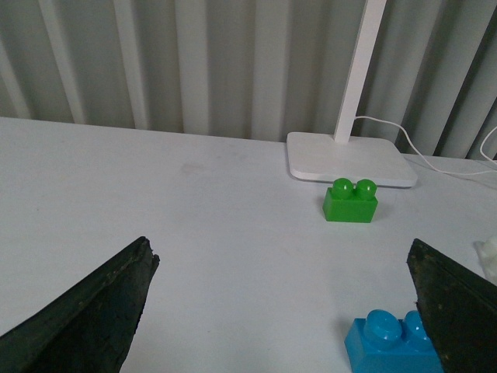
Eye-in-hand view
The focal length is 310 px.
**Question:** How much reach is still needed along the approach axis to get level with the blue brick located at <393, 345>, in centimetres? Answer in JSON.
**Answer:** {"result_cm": 6.9}

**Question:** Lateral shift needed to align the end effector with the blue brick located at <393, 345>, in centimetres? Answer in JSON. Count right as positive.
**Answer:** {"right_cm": 10.4}

